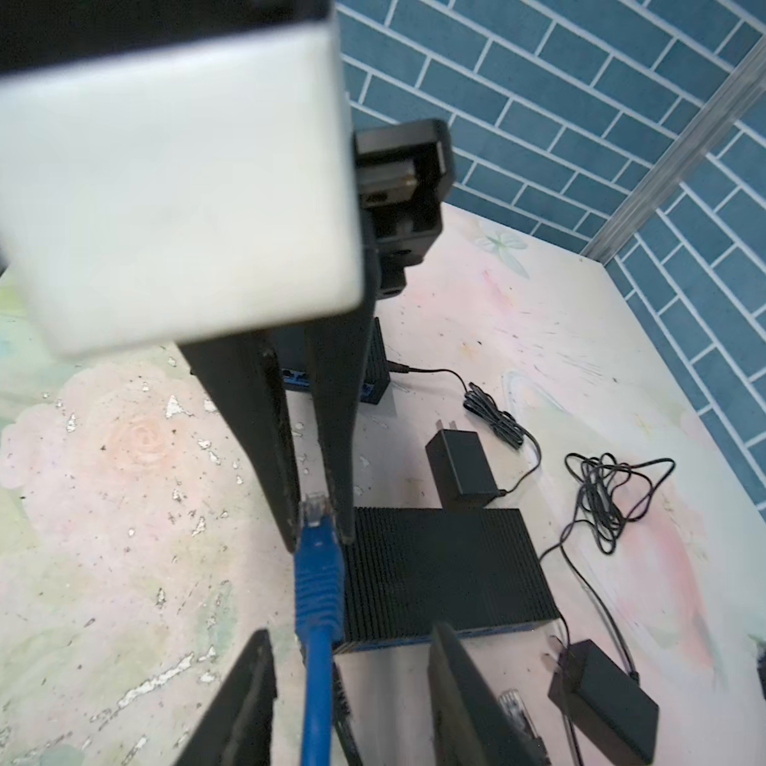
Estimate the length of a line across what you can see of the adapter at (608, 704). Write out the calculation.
True span ~ 4.1 cm
Opposite edges: (582, 732), (633, 680)
Span in pixels = sqrt((633 - 582)**2 + (732 - 680)**2) = 73 px
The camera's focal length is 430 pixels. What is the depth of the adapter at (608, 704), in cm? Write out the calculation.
Distance = focal length * true span / span in pixels = 430 * 4.1 / 73 = 24.2 cm
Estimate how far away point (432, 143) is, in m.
0.103
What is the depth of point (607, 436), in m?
0.436
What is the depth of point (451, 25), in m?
0.518
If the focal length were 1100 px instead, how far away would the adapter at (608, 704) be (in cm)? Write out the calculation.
Distance = focal length * true span / span in pixels = 1100 * 4.1 / 73 = 61.8 cm
